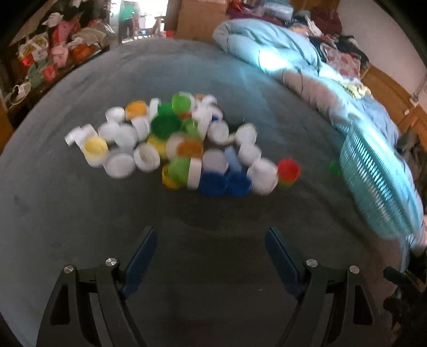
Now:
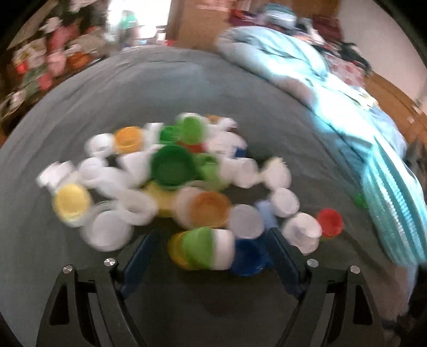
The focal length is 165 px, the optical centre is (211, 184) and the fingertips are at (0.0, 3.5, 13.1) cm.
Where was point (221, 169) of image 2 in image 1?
[200, 128]
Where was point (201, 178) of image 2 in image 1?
[184, 133]
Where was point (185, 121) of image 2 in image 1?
[176, 97]
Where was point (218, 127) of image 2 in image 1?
[202, 102]
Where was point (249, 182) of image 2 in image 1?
[223, 139]
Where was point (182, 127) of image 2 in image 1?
[174, 101]
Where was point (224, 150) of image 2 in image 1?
[204, 117]
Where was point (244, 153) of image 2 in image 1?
[220, 119]
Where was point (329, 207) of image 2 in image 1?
[289, 158]
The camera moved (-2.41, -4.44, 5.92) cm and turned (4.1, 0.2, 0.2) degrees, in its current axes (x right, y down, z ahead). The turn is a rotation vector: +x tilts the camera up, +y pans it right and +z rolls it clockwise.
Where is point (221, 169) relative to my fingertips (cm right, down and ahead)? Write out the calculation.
Match in image 1: (200, 128)
Lens distortion: too large to triangulate
Depth: about 14.8 cm
Right of the camera = (x - centre x) * depth / focal length = (221 - 211) * 14.8 / 165 = 0.9 cm
Down from the camera = (y - centre y) * depth / focal length = (169 - 184) * 14.8 / 165 = -1.3 cm
Offset = (right, down, depth) - fingertips = (0.9, -1.3, 14.8) - (0.0, 3.5, 13.1) = (0.9, -4.8, 1.7) cm
Between the fingers? no
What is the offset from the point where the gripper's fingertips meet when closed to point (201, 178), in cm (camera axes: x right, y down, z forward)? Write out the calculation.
Match in image 1: (184, 133)
Lens distortion: too large to triangulate
Depth: about 14.1 cm
Right of the camera = (x - centre x) * depth / focal length = (201 - 211) * 14.1 / 165 = -0.9 cm
Down from the camera = (y - centre y) * depth / focal length = (178 - 184) * 14.1 / 165 = -0.5 cm
Offset = (right, down, depth) - fingertips = (-0.9, -0.5, 14.1) - (0.0, 3.5, 13.1) = (-0.9, -4.0, 1.0) cm
Between the fingers? no
